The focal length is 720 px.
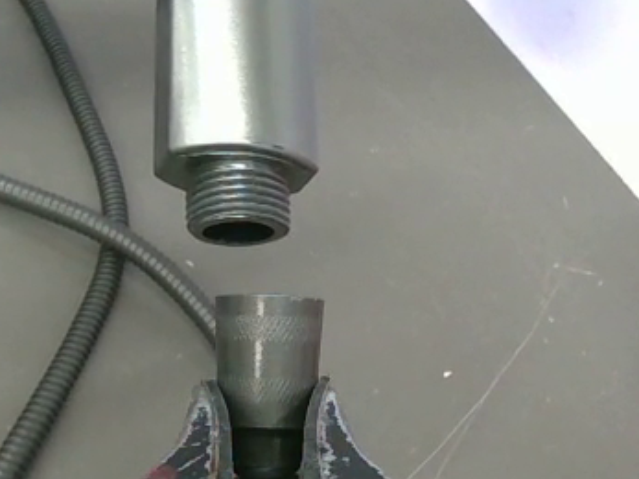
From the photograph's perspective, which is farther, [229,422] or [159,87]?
[159,87]

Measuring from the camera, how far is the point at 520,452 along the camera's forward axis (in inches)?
15.68

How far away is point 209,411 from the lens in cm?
12.2

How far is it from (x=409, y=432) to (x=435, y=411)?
0.078 feet

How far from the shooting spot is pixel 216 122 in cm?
13.7

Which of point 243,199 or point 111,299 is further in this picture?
point 111,299

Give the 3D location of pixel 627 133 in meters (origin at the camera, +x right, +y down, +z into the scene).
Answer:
(0.271, -0.092, 0.653)

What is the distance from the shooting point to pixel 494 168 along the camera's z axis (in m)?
0.569

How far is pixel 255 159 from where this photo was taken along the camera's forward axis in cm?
13.9

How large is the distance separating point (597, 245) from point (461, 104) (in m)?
0.160

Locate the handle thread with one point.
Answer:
(238, 203)

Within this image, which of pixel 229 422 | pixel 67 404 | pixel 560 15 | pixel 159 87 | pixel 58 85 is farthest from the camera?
pixel 560 15

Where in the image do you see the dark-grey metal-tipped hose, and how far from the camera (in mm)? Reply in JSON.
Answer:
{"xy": [266, 349], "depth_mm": 132}

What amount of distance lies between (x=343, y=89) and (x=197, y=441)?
0.474 meters

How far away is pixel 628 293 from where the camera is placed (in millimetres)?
532

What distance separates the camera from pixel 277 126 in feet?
0.456

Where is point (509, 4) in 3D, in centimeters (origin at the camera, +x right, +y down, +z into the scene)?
(18.4, -22.7, 72.9)

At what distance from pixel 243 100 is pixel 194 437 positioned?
0.064m

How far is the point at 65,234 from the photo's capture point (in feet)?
1.232
